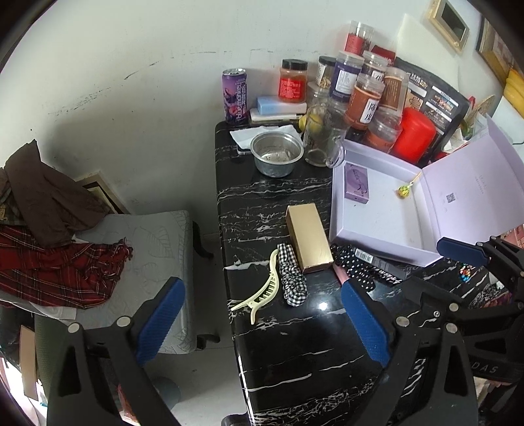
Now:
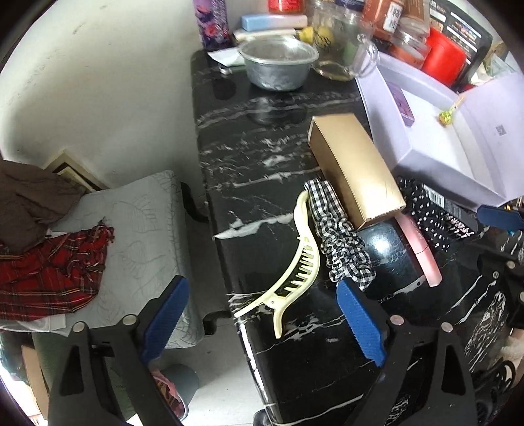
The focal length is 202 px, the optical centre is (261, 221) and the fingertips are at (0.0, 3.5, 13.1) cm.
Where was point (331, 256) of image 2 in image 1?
[285, 284]
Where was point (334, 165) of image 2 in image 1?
[294, 236]
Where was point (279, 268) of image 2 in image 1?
[257, 288]
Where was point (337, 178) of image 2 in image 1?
[295, 244]
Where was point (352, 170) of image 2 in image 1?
[302, 240]
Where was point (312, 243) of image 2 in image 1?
[275, 277]
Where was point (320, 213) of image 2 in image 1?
[282, 262]
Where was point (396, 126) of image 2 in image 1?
[340, 212]
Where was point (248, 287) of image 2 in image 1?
[239, 297]
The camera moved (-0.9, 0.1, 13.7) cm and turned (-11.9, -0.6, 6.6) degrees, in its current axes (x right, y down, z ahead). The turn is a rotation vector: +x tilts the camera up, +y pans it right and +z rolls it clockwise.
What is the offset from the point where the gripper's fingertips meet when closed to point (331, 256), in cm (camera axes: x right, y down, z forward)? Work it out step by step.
In image 1: (285, 284)
Lens distortion: too large to triangulate
Depth by eye ≈ 13.6 cm
Right of the camera ≈ 5.0 cm
Down from the camera ≈ 2.5 cm
Offset = (right, down, depth) - fingertips = (5.0, 2.5, 13.6) - (0.0, 3.5, 13.1) = (5.0, -1.0, 0.5) cm
Between the fingers? no
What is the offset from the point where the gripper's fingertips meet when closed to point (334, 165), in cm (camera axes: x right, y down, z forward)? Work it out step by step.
In image 1: (294, 236)
Lens distortion: too large to triangulate
Depth by eye ≈ 14.7 cm
Right of the camera ≈ 5.8 cm
Down from the camera ≈ -4.4 cm
Offset = (right, down, depth) - fingertips = (5.8, -4.4, 14.7) - (0.0, 3.5, 13.1) = (5.8, -7.9, 1.6) cm
Between the fingers? no
